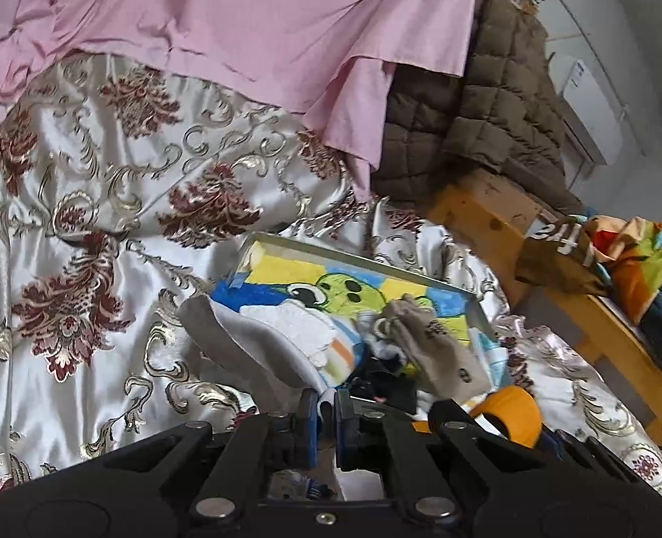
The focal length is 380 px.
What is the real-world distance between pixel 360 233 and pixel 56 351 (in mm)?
605

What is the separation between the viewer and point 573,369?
1.517 ft

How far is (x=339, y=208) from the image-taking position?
0.736m

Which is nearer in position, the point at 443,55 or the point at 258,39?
the point at 443,55

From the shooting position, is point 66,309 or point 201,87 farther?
point 201,87

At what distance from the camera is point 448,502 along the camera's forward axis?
58mm

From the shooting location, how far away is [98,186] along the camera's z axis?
0.416 m

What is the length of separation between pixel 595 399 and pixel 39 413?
59.1 centimetres

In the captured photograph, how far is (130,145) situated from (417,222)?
555 mm

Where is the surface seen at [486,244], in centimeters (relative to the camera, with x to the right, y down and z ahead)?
(31.4, -5.4, 71.3)

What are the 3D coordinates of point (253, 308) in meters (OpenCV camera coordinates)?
(-0.080, 0.039, 0.379)

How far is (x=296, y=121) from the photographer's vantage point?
716 millimetres

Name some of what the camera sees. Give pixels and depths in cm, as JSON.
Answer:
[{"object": "gray tray", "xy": [356, 259], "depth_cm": 54.6}, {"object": "patterned bedspread", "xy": [71, 244], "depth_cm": 35.8}]

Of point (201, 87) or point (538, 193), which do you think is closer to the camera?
point (201, 87)

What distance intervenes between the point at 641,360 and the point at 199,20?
1136mm

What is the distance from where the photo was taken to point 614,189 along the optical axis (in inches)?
82.79

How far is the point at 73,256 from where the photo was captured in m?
0.343

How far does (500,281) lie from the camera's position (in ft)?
2.184
